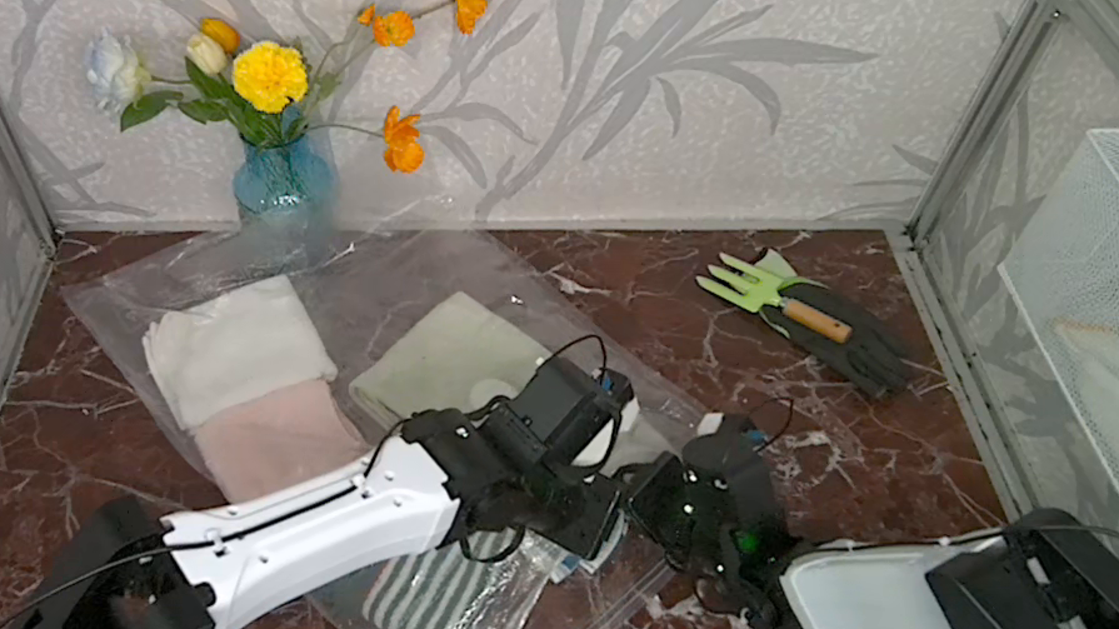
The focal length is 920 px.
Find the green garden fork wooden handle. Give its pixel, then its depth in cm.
(799, 313), 112.2 cm
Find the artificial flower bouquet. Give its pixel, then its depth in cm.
(265, 90), 92.3 cm
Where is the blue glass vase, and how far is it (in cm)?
(278, 190), 112.8 cm
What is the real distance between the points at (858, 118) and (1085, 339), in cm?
41.1
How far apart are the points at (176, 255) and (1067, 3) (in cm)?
102.1
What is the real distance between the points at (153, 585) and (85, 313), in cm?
66.4
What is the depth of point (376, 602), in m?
0.865
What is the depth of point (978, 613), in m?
0.483
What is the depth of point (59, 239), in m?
1.244
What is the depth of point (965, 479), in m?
0.998
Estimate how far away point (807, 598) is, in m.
0.664
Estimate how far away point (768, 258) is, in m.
1.189
